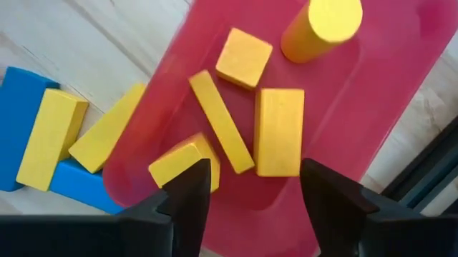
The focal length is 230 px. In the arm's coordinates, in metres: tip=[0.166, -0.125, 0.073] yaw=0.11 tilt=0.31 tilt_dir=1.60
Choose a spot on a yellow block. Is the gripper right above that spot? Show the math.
Yellow block: pixel (62, 107)
Going straight down, the gripper lands at: (246, 155)
Offset right in the image ≈ -0.134 m
Offset up in the image ≈ 0.032 m
Image right, in the arm's axes = (cos(yaw), sin(yaw)) = (cos(0.11), sin(0.11)) = (0.994, 0.110)
Image up, in the arm's axes = (-sin(yaw), cos(yaw)) = (-0.110, 0.994)
Move = offset right × image right + offset up × image up = -0.134 × (0.994, 0.110) + 0.032 × (-0.110, 0.994) = (-0.137, 0.017) m
Goal = tip + move = (0.166, -0.125) + (-0.137, 0.017) = (0.029, -0.108) m
Length of the move = √((-0.137)² + 0.017²) = 0.138 m
Lined up (within 0.02 m)? 0.138 ≥ 0.02, so no
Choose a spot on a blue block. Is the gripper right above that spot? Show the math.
Blue block: pixel (76, 184)
Going straight down, the gripper lands at: (246, 155)
Offset right in the image ≈ -0.128 m
Offset up in the image ≈ -0.027 m
Image right, in the arm's axes = (cos(yaw), sin(yaw)) = (cos(0.11), sin(0.11)) = (0.994, 0.110)
Image up, in the arm's axes = (-sin(yaw), cos(yaw)) = (-0.110, 0.994)
Move = offset right × image right + offset up × image up = -0.128 × (0.994, 0.110) + (-0.027) × (-0.110, 0.994) = (-0.124, -0.041) m
Goal = tip + move = (0.166, -0.125) + (-0.124, -0.041) = (0.042, -0.166) m
Length of the move = √((-0.124)² + (-0.041)²) = 0.131 m
Lined up (within 0.02 m)? 0.131 ≥ 0.02, so no
